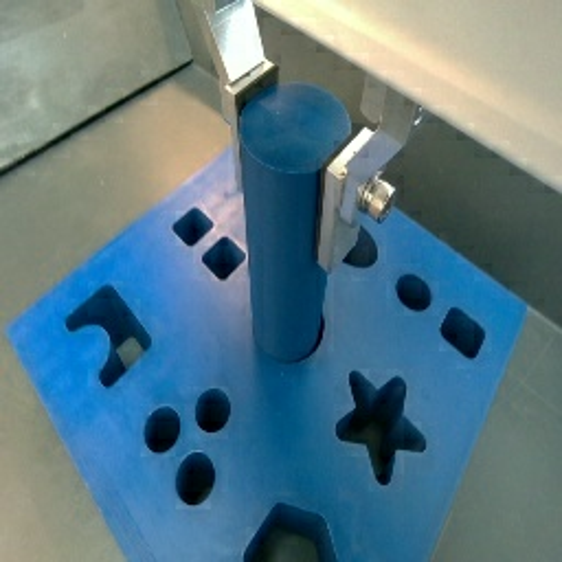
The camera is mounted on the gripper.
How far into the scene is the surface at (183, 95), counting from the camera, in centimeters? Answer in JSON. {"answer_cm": 42}
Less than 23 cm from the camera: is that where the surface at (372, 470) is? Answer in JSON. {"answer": true}
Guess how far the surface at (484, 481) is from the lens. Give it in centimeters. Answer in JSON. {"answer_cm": 21}
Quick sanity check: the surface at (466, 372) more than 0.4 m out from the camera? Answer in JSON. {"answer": false}
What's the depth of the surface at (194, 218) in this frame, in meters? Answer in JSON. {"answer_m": 0.25}
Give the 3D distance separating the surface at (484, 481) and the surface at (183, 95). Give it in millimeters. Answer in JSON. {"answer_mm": 414}
